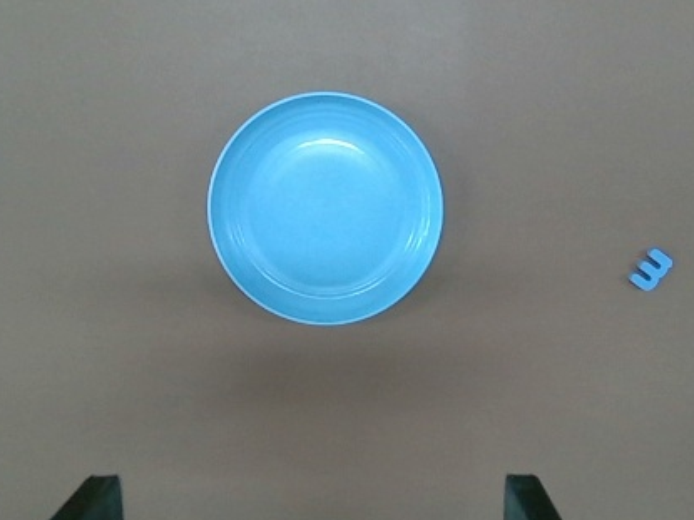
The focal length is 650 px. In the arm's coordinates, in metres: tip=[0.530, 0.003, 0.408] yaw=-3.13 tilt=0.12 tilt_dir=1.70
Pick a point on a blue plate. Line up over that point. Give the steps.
Blue plate: pixel (326, 203)
Spot straight below the gripper: (338, 220)
Offset right in the image ≈ -0.009 m
Offset up in the image ≈ 0.015 m
Image right, in the arm's axes = (cos(yaw), sin(yaw)) = (cos(-3.13), sin(-3.13)) = (-1.000, -0.012)
Image up, in the arm's axes = (-sin(yaw), cos(yaw)) = (0.012, -1.000)
Move = offset right × image right + offset up × image up = -0.009 × (-1.000, -0.012) + 0.015 × (0.012, -1.000) = (0.009, -0.015) m
Goal = tip + move = (0.530, 0.003) + (0.009, -0.015) = (0.539, -0.012) m
Distance to move = √(0.009² + (-0.015)²) = 0.017 m
Already lined up (within 0.02 m)? 0.017 < 0.02, so yes
